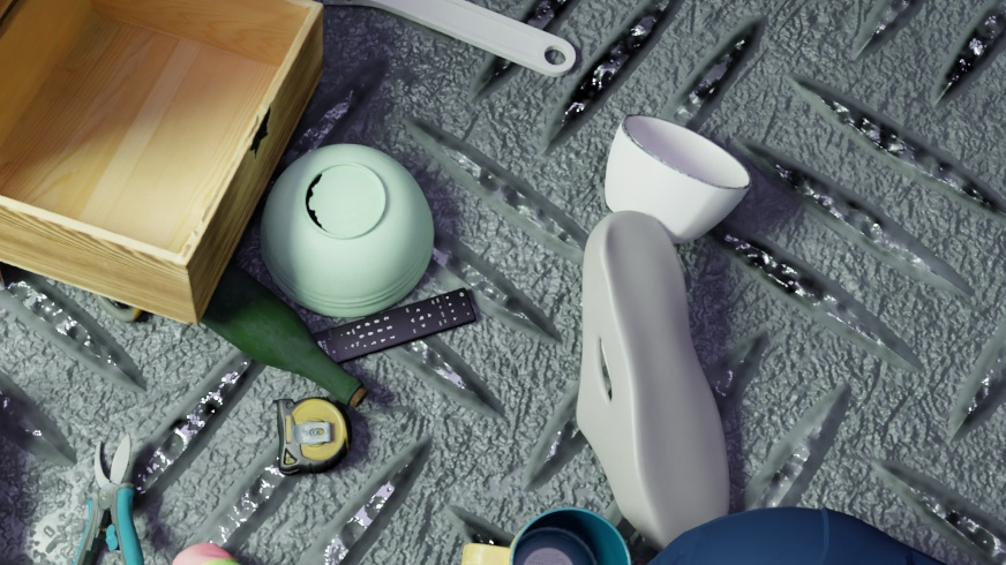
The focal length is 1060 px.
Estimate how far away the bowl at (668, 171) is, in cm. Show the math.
Opposite edges: (611, 142), (738, 204)
True span across the line of sight ~ 11.5 cm
Span in the image = sqrt((738 - 611)**2 + (204 - 142)**2) = 141 px
Depth = focal length * true span / span in the image = 1060 * 11.5 / 141 = 86.5 cm
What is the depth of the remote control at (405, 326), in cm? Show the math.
Opposite edges: (322, 348), (475, 303)
True span across the line of sight ~ 13.2 cm
Span in the image = sqrt((475 - 322)**2 + (348 - 303)**2) = 159 px
Depth = focal length * true span / span in the image = 1060 * 13.2 / 159 = 88.0 cm
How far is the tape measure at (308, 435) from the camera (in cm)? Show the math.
Opposite edges: (313, 397), (313, 473)
True span across the line of sight ~ 6.0 cm
Span in the image = 473 - 397 = 76 px
Depth = focal length * true span / span in the image = 1060 * 6.0 / 76 = 83.7 cm
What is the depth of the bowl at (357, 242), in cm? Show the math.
Opposite edges: (259, 229), (434, 229)
True span across the line of sight ~ 14.4 cm
Span in the image = 434 - 259 = 175 px
Depth = focal length * true span / span in the image = 1060 * 14.4 / 175 = 87.2 cm
